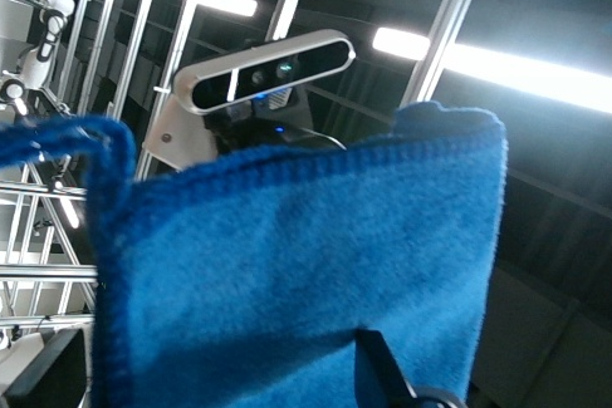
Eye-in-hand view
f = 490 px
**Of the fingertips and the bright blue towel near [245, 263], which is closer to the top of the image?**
the bright blue towel near [245, 263]

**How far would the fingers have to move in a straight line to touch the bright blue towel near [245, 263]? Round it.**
6cm

